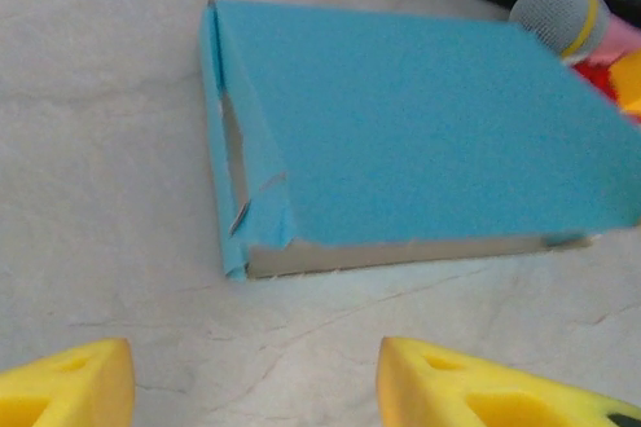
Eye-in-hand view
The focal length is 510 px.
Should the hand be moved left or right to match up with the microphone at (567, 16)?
right
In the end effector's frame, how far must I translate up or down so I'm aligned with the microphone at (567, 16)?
up: 25 millimetres
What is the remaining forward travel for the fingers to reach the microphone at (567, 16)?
around 243 millimetres
